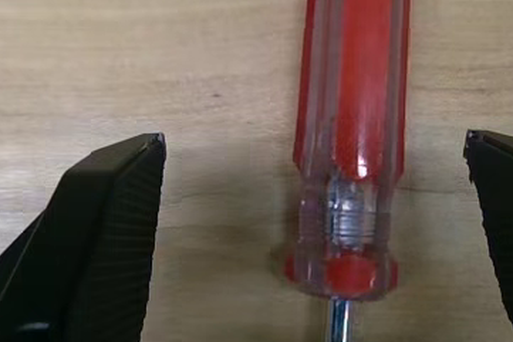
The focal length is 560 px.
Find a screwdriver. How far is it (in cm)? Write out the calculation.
Location: (350, 132)
Endpoints: (294, 159), (403, 165)
Apparent span = sqrt((403 - 294)**2 + (165 - 159)**2) = 109 px
Physical span ~ 2.3 cm
Depth = focal length * physical span / apparent span = 560 * 2.3 / 109 = 11.8 cm
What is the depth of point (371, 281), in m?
0.108
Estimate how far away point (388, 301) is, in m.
0.120
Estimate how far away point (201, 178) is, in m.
0.127
